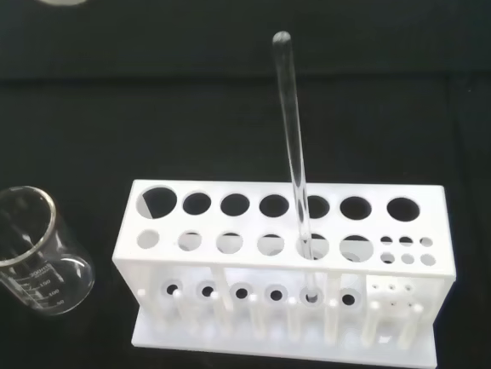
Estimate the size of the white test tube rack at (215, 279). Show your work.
Physical size ≈ 22.6 cm
Opposite edges: (118, 268), (455, 278)
Size in the image = sqrt((455 - 118)^2 + (278 - 268)^2) = 337 px
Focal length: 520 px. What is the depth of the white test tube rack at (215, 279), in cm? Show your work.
Depth = focal length * physical size / size in the image = 520 * 22.6 / 337 = 34.9 cm
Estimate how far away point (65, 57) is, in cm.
64.2
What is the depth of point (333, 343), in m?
0.392
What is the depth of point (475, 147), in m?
0.493
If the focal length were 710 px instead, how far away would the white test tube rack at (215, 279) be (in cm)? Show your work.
Depth = focal length * physical size / size in the image = 710 * 22.6 / 337 = 47.6 cm
